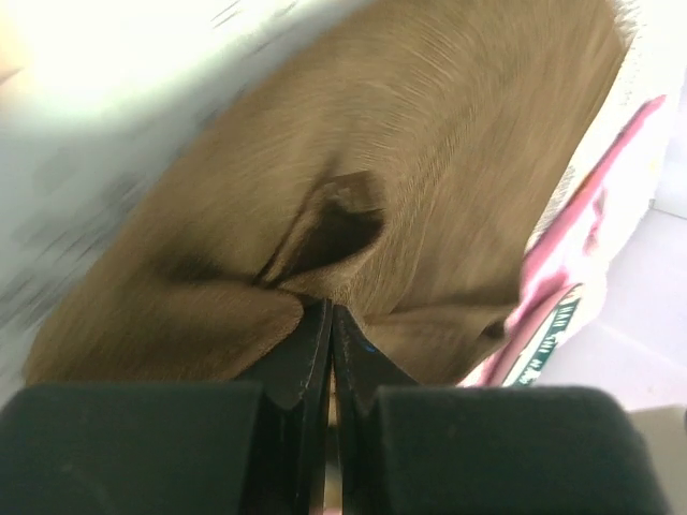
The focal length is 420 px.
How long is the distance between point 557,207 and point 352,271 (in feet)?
0.824

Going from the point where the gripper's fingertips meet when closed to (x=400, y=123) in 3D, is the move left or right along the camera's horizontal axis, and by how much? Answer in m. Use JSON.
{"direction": "right", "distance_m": 0.022}

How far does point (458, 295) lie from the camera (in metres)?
0.226

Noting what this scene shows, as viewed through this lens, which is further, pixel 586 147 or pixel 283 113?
pixel 586 147

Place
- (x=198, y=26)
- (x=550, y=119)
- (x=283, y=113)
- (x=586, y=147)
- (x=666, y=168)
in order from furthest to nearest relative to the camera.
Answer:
(x=666, y=168), (x=586, y=147), (x=550, y=119), (x=283, y=113), (x=198, y=26)

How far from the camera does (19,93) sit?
6.7 cm

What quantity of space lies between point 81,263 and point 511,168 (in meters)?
0.192

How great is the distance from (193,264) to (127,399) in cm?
7.5

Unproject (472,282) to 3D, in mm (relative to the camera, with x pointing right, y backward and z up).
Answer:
(76, -231, -12)

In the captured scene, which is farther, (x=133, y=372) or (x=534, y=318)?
(x=534, y=318)

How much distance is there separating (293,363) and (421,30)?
0.331ft

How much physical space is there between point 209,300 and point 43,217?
0.044 m

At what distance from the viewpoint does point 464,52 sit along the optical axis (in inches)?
5.52

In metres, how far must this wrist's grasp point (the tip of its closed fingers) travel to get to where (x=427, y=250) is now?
0.058

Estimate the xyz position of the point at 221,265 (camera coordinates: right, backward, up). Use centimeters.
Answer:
(-3.0, -11.0, -0.1)

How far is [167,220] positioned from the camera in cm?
9.4

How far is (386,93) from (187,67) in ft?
0.202

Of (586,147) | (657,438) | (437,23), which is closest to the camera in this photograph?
(437,23)

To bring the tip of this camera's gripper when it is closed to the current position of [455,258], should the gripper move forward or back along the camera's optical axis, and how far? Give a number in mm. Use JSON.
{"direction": "forward", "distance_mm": 57}

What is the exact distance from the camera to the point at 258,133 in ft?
0.328

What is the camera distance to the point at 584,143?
29.6 cm

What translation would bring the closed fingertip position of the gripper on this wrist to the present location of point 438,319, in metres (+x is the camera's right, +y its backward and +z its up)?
(0.054, -0.064, -0.011)

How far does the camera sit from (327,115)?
11.2 cm

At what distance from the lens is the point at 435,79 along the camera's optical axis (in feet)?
0.448

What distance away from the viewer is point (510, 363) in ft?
1.217

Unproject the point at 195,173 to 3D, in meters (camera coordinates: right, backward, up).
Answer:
(-0.031, -0.094, 0.020)

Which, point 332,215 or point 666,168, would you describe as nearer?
point 332,215
